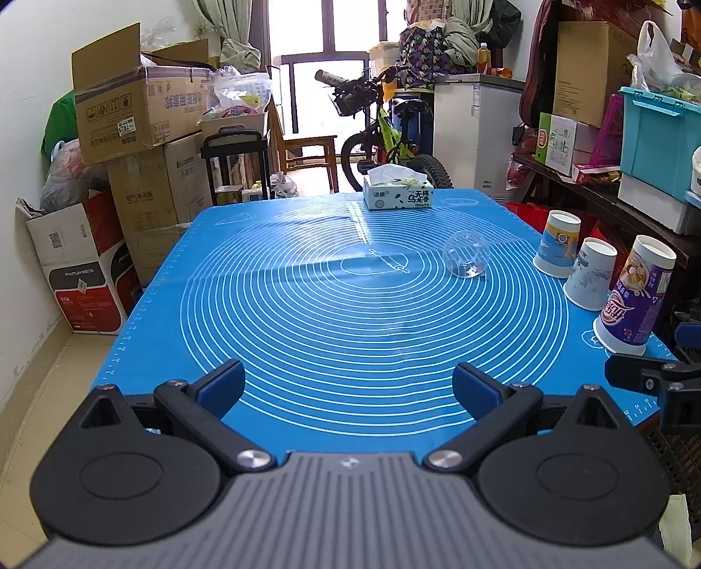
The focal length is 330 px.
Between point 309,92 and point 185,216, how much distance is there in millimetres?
2420

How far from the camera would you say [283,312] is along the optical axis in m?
0.368

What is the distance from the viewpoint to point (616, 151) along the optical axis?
0.749 meters

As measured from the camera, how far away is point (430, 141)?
196.9cm

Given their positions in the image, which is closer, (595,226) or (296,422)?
(296,422)

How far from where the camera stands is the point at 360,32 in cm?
242.1

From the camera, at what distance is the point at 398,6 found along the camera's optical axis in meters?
2.226

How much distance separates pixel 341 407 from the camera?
0.845ft

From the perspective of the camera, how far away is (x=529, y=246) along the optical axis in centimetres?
49.4

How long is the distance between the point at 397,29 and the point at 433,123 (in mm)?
1504

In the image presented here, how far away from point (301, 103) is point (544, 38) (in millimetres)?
2404

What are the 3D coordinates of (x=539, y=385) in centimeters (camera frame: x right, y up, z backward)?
(17.5, -9.3, -25.8)

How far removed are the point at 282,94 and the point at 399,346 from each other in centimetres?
303.2

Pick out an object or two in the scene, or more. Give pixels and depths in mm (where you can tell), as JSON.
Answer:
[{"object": "tissue box", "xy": [398, 193], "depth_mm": 620}, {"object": "bicycle", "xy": [386, 145]}, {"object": "blue mat", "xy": [307, 315], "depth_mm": 363}, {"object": "cluttered shelf", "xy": [614, 175], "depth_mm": 764}, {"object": "clear plastic cup", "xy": [467, 254]}]

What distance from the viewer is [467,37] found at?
4.696ft

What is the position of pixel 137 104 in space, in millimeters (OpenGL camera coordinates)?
(-541, 459, -597)

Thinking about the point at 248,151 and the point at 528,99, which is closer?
the point at 248,151

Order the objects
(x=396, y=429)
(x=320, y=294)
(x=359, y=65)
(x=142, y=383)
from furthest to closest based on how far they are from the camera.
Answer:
(x=359, y=65) > (x=320, y=294) > (x=142, y=383) > (x=396, y=429)
